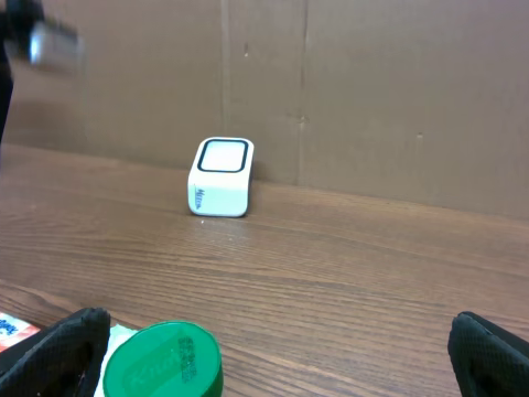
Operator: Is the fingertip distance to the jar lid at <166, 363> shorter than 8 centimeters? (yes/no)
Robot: No
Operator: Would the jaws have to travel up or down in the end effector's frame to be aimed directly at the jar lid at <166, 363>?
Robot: Down.
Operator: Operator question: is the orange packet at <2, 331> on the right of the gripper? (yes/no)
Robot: No
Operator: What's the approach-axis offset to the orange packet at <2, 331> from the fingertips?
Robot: Approximately 14.8 centimeters.
